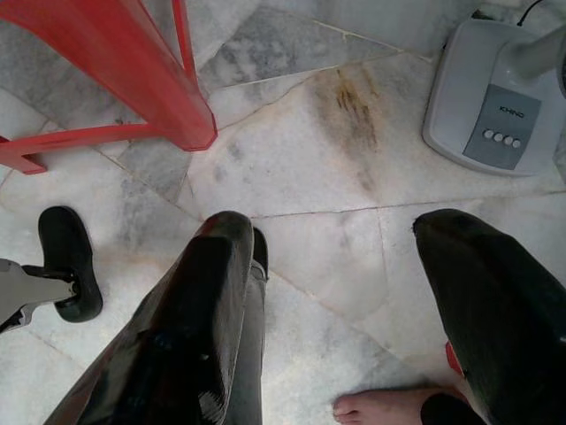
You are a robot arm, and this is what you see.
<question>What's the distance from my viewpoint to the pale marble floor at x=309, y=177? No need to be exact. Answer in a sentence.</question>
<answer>The camera sees the pale marble floor at x=309, y=177 at a depth of 634 mm.</answer>
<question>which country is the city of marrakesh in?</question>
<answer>morocco</answer>
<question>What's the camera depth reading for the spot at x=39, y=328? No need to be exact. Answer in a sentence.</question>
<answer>From the lens, the spot at x=39, y=328 is about 608 mm away.</answer>
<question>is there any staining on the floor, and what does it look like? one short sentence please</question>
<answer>yes, there's a brownish, streaky stain on one of the pale slabs.</answer>
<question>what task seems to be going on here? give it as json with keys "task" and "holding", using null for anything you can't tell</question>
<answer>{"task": null, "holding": null}</answer>
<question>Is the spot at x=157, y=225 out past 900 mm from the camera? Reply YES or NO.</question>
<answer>NO</answer>
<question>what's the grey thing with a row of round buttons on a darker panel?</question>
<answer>the base of an electric fan</answer>
